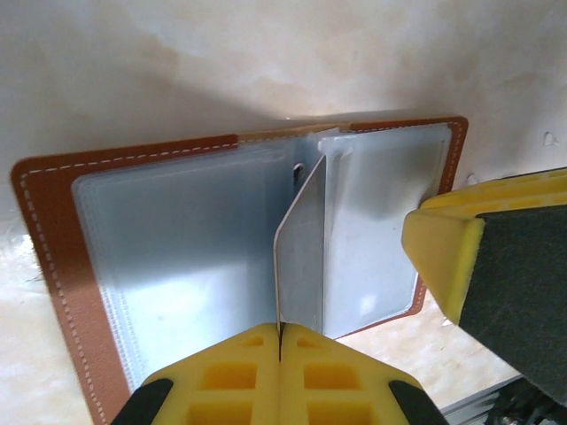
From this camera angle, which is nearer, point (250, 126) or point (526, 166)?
point (250, 126)

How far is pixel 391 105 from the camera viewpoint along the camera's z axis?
129mm

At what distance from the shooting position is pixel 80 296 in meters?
0.103

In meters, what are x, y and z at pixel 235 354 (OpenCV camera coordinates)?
(-0.009, 0.029, 0.074)

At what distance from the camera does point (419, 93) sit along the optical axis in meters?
0.132

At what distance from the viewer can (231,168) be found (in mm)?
108

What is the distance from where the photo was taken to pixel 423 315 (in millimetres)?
202

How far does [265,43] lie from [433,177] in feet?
0.290

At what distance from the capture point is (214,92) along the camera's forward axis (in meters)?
0.102

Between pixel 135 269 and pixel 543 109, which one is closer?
pixel 135 269

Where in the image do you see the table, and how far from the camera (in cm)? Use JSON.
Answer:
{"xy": [177, 71], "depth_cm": 9.6}

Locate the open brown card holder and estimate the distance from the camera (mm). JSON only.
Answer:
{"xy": [53, 230], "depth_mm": 95}

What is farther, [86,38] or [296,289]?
[296,289]

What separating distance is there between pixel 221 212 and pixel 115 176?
0.033 metres

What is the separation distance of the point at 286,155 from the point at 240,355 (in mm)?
66

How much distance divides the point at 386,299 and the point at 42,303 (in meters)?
0.138

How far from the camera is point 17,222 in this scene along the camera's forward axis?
9.6 centimetres

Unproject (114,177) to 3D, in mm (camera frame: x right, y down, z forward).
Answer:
(-45, -11, 96)

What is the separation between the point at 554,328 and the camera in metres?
0.091
